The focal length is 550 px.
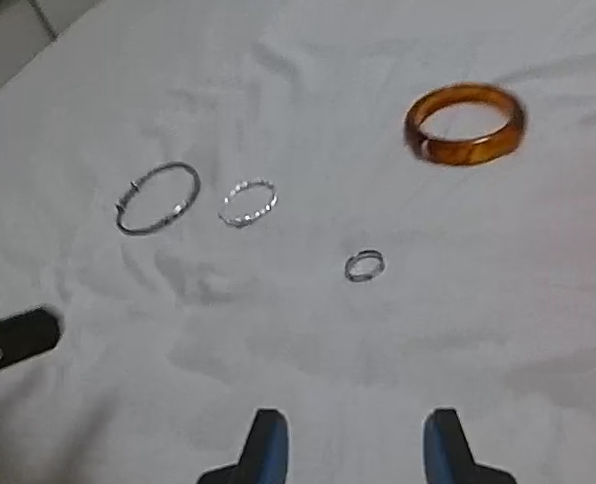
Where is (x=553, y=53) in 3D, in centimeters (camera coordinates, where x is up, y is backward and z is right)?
(14.3, -35.6, 18.5)

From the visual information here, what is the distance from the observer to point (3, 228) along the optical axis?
458 mm

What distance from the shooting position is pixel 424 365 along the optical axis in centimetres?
23.0

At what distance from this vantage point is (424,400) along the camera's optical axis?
0.717ft

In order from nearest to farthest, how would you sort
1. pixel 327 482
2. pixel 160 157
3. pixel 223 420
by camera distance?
pixel 327 482 < pixel 223 420 < pixel 160 157

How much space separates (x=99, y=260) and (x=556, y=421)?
302mm

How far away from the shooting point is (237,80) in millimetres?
472

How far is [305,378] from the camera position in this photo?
0.808 ft

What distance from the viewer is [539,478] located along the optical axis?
0.587ft

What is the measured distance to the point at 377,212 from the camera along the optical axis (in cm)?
30.2

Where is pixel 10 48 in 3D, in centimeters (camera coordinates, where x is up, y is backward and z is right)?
(57.6, -138.3, -85.6)

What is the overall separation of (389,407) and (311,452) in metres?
0.039

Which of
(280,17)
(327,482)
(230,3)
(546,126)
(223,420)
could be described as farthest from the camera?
(230,3)

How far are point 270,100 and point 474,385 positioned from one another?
289 millimetres

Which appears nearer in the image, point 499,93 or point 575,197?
point 575,197

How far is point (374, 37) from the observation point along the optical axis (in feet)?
1.465

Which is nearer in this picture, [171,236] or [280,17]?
[171,236]

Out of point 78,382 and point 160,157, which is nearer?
point 78,382

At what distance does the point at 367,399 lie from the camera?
22.8 centimetres

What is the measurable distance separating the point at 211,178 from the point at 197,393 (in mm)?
168

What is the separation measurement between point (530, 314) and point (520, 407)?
0.046 m

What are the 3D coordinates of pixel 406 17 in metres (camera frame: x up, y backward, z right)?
(0.204, -0.457, 0.093)

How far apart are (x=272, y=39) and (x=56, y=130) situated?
258 millimetres
